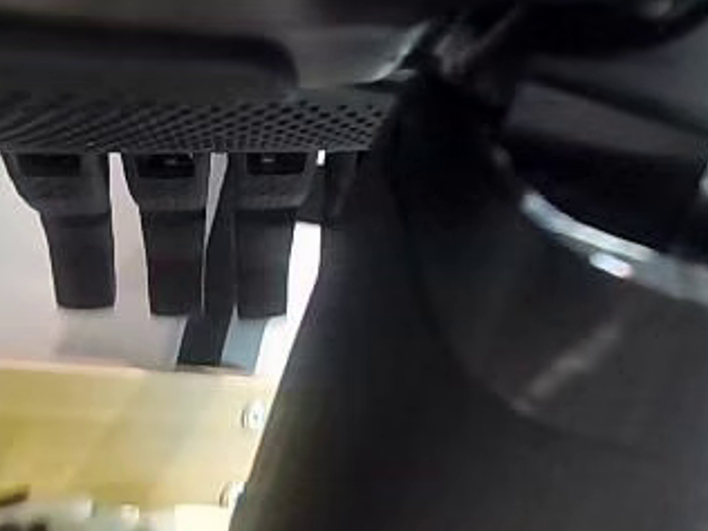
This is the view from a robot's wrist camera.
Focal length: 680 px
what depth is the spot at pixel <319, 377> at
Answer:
2.6 in
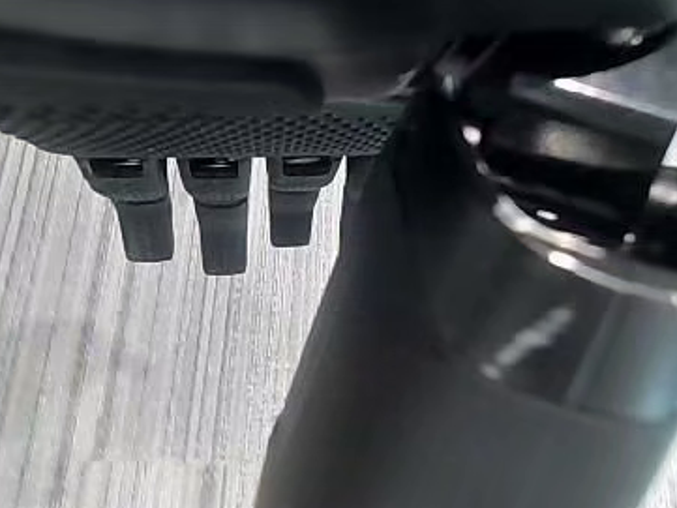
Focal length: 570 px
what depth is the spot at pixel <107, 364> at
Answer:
23.3 in
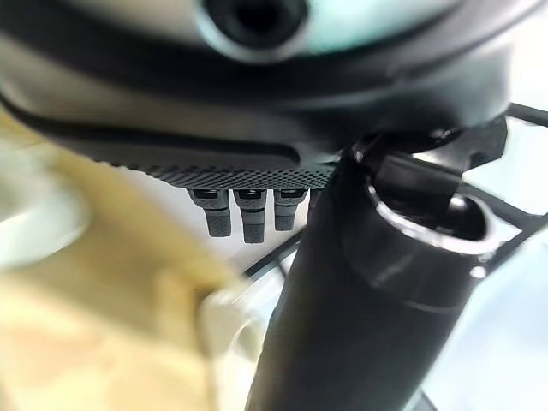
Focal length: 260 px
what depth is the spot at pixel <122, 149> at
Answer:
2.5 in
